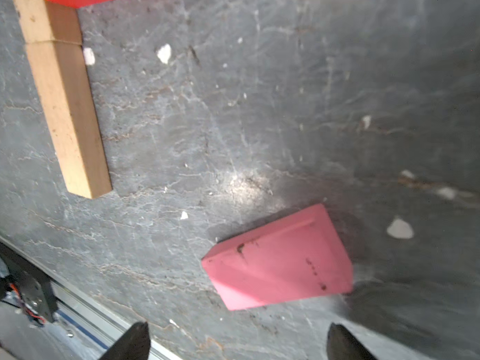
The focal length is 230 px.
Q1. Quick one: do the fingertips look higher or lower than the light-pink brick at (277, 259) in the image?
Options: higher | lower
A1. lower

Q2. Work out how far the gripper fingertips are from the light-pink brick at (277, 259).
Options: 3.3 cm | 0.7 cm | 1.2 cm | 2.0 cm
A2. 3.3 cm

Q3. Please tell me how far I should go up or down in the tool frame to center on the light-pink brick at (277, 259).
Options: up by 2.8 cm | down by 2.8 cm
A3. up by 2.8 cm

